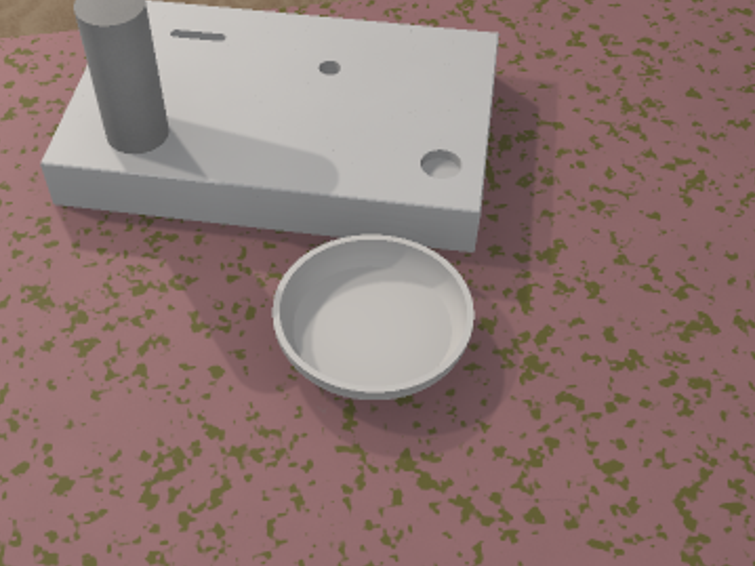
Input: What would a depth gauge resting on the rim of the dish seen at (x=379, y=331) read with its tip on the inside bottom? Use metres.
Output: 0.009
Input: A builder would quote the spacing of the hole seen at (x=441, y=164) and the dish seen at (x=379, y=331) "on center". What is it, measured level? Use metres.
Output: 0.062
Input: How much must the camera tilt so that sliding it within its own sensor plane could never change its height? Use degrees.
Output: 40
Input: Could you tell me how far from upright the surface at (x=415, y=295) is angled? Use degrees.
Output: 90
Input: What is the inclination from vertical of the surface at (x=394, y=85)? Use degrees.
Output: 90
